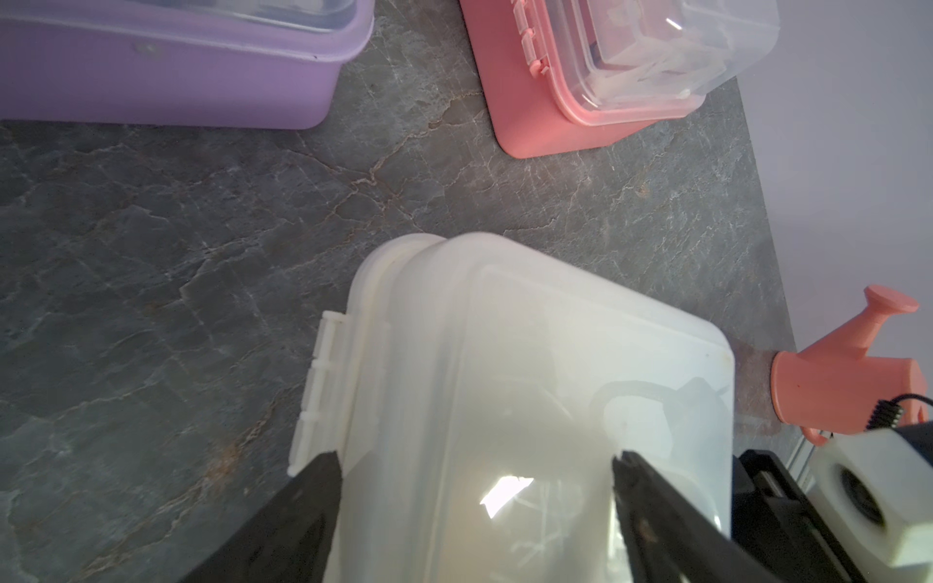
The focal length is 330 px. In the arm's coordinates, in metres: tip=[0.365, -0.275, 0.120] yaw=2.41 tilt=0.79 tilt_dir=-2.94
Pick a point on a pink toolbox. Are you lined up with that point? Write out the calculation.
Pink toolbox: pixel (591, 69)
Going straight down, the gripper lands at: (470, 472)
Error right in the picture: about 0.085 m
Error up in the picture: about 0.169 m
Picture right, in the arm's axes = (cos(yaw), sin(yaw)) = (cos(2.41), sin(2.41)) = (-0.744, 0.668)
Picture up, in the arm's axes = (-sin(yaw), cos(yaw)) = (-0.668, -0.744)
Move = error right * picture right + error up * picture up = 0.085 * (-0.744, 0.668) + 0.169 * (-0.668, -0.744) = (-0.176, -0.069) m
New position = tip + move = (0.365, -0.275) + (-0.176, -0.069) = (0.189, -0.344) m
Distance to move = sqrt((-0.176)^2 + (-0.069)^2) = 0.189 m
Lined up (within 0.02 m)? 0.189 >= 0.02, so no
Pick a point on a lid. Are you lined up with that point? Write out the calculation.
Lid: pixel (639, 57)
Going straight down, the gripper lands at: (470, 472)
Error right in the picture: about 0.103 m
Error up in the picture: about 0.172 m
Picture right, in the arm's axes = (cos(yaw), sin(yaw)) = (cos(2.41), sin(2.41)) = (-0.744, 0.668)
Picture up, in the arm's axes = (-sin(yaw), cos(yaw)) = (-0.668, -0.744)
Move = error right * picture right + error up * picture up = 0.103 * (-0.744, 0.668) + 0.172 * (-0.668, -0.744) = (-0.192, -0.059) m
New position = tip + move = (0.365, -0.275) + (-0.192, -0.059) = (0.173, -0.334) m
Distance to move = sqrt((-0.192)^2 + (-0.059)^2) = 0.201 m
Lined up (within 0.02 m)? 0.201 >= 0.02, so no
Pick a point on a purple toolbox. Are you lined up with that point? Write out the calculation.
Purple toolbox: pixel (234, 63)
Going straight down, the gripper lands at: (470, 472)
Error right in the picture: about -0.070 m
Error up in the picture: about 0.126 m
Picture right, in the arm's axes = (cos(yaw), sin(yaw)) = (cos(2.41), sin(2.41)) = (-0.744, 0.668)
Picture up, in the arm's axes = (-sin(yaw), cos(yaw)) = (-0.668, -0.744)
Move = error right * picture right + error up * picture up = -0.070 * (-0.744, 0.668) + 0.126 * (-0.668, -0.744) = (-0.032, -0.141) m
New position = tip + move = (0.365, -0.275) + (-0.032, -0.141) = (0.333, -0.416) m
Distance to move = sqrt((-0.032)^2 + (-0.141)^2) = 0.145 m
Lined up (within 0.02 m)? 0.145 >= 0.02, so no
